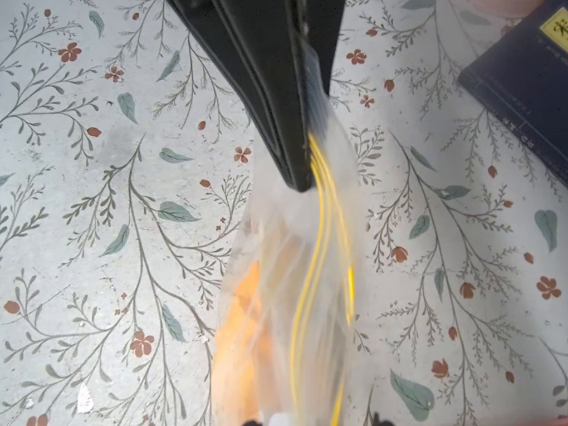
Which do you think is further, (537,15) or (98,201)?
(537,15)

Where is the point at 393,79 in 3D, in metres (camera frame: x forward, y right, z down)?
(0.319, 0.096, -0.106)

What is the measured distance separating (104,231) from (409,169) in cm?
23.0

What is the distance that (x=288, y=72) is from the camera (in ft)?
0.306

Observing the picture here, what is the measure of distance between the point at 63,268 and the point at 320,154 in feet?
0.771

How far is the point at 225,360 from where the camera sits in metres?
0.234

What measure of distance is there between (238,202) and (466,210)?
0.173 meters

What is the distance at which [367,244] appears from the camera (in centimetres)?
26.7

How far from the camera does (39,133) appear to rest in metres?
0.314

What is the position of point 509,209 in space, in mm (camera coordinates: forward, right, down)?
(270, 173, -2)

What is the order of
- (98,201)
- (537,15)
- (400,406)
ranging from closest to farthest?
(400,406) → (98,201) → (537,15)

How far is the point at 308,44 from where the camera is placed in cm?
9.5

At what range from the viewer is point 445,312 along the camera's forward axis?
246 mm

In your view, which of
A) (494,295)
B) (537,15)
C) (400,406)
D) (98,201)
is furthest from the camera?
(537,15)

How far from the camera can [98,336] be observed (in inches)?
10.02

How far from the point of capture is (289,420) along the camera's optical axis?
11.2 cm

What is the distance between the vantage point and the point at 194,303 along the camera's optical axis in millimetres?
259

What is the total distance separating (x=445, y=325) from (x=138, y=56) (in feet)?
1.045

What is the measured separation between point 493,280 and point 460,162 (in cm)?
9.0

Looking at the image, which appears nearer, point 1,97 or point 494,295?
point 494,295

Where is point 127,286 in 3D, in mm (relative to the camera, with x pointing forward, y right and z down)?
(266, -104, 47)

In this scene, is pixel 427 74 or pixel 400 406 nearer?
pixel 400 406

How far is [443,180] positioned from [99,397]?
274 mm
